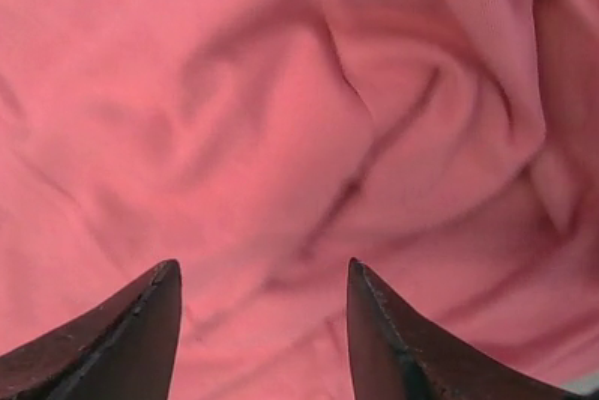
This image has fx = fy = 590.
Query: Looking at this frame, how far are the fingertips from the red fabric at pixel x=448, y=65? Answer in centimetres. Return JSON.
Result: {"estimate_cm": 10.2}
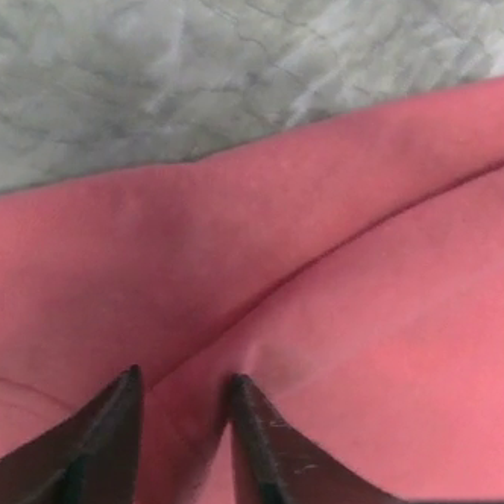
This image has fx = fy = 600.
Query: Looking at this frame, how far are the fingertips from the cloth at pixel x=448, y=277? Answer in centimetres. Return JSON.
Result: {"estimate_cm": 9.0}
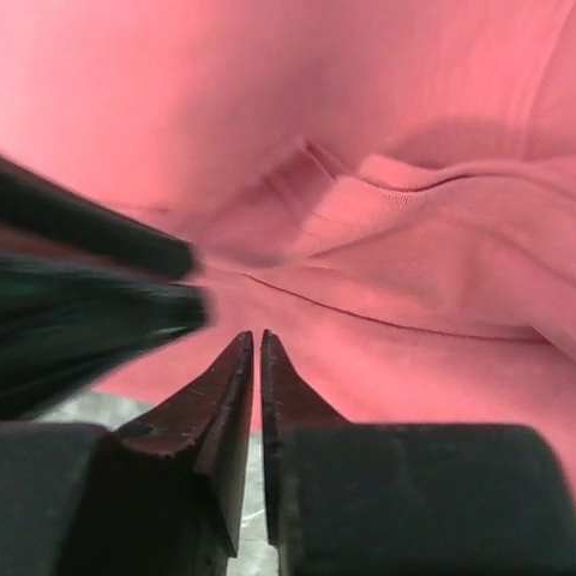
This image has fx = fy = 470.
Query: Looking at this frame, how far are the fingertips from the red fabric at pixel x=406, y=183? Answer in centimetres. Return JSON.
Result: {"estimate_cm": 6.7}
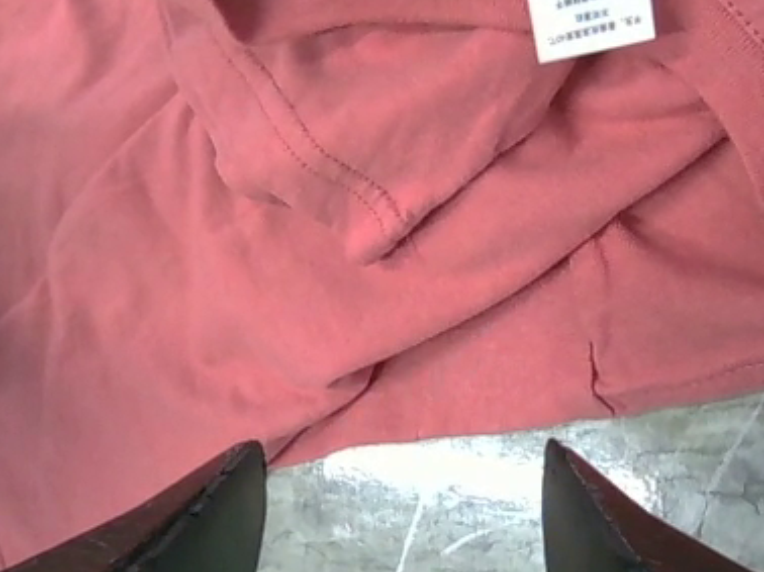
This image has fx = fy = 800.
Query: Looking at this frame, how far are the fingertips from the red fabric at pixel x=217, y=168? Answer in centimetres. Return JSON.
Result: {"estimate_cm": 13.3}
